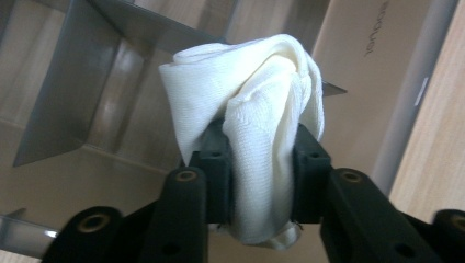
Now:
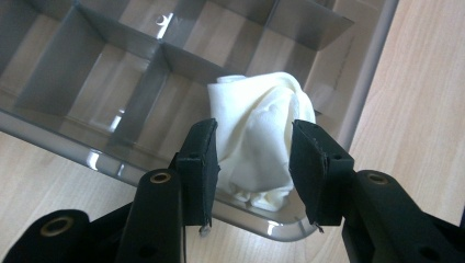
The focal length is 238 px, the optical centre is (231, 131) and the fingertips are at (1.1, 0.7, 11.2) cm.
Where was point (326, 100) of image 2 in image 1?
[353, 70]
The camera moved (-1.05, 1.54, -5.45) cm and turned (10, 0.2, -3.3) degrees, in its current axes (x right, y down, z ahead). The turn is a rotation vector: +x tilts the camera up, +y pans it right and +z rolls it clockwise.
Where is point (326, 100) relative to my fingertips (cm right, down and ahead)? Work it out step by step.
Match in image 1: (353, 70)
Lens distortion: small
Without the rotation = (353, 70) rotated by (-10, -0.2, 3.3) degrees = (351, 120)
Disparity in x = 351 − 326 = 25 px
Pixels from centre = 351 − 231 = 120 px
Depth = (focal length × move right − pixels from centre × move ahead) ÷ disparity = (238 × (-1.05) − 120 × (-5.45)) ÷ 25 = (-249.9 − (-654)) ÷ 25 = 404.1 ÷ 25 = 16.2 cm
Right of the camera = (x − centre x) × depth ÷ focal length = (326 − 231) × 16.2 ÷ 238 = 6.5 cm
Down from the camera = (y − centre y) × depth ÷ focal length = (100 − 131) × 16.2 ÷ 238 = -2.1 cm
Offset = (right, down, depth) − fingertips = (6.5, -2.1, 16.2) − (1.1, 0.7, 11.2) = (5.4, -2.8, 5.0) cm
Between the fingers? no
